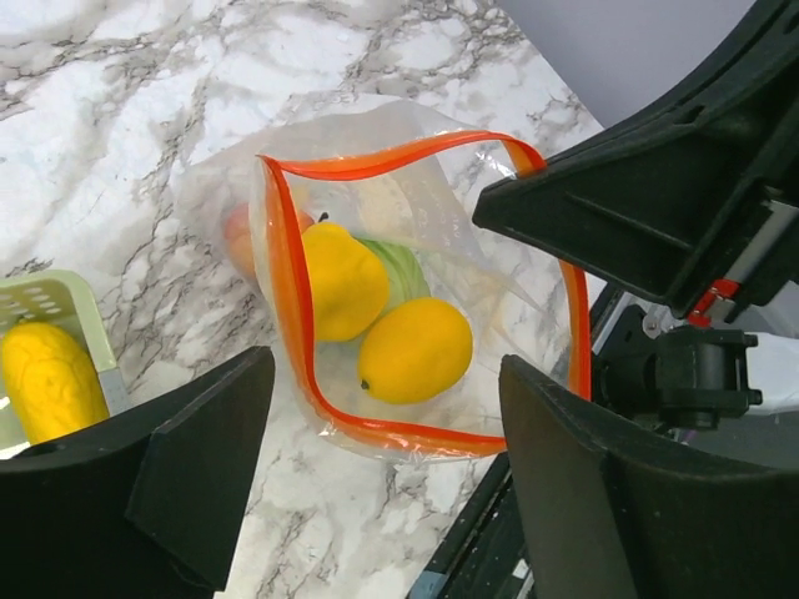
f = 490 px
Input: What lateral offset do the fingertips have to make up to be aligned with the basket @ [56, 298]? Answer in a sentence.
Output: I'd say 8.2 in left.
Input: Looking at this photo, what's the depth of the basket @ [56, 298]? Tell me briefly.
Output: Depth: 11.8 in.
